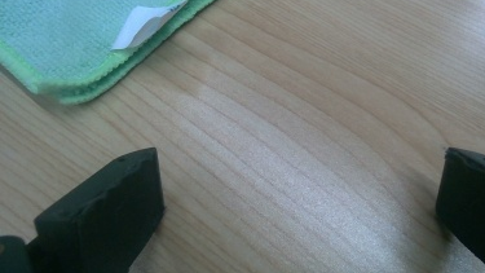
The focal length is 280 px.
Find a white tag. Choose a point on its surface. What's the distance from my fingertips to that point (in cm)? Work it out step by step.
Where the fingertips would meet: pixel (295, 162), depth ≈ 11.2 cm
White tag: pixel (144, 23), depth ≈ 11.4 cm
Ahead = object depth - fingertip depth = 11.4 - 11.2 = 0.2 cm
Right of the fingertips ≈ -6.2 cm
Down from the fingertips ≈ -5.6 cm
Straight-line distance = √(ahead² + right² + down²) = √(0.2² + (-6.2)² + (-5.6)²) = 8.4 cm
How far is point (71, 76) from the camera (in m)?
0.116
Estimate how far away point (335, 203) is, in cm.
9.7
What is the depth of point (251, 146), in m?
0.107
